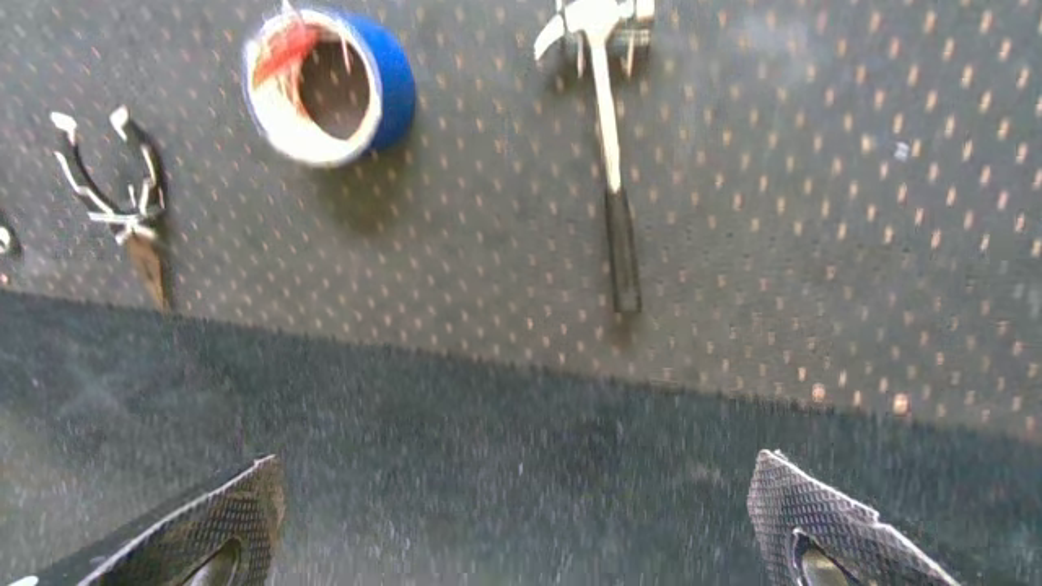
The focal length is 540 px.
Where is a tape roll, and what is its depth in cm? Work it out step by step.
Location: (298, 137)
Edge pixels: (249, 112), (405, 53)
Span in pixels = √((405 - 249)² + (112 - 53)²) = 167 px
Physical span ≈ 10.3 cm
Distance = focal length × physical span / span in pixels = 540 × 10.3 / 167 = 33.3 cm
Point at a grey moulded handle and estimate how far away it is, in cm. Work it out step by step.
Location: (616, 202)
Edge pixels: (617, 191), (628, 313)
Span in pixels = √((628 - 617)² + (313 - 191)²) = 122 px
Physical span ≈ 8.7 cm
Distance = focal length × physical span / span in pixels = 540 × 8.7 / 122 = 38.5 cm
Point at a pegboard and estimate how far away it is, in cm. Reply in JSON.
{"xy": [831, 119], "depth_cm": 31.0}
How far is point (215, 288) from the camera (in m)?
0.462
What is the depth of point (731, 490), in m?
0.322
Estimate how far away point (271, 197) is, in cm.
41.3
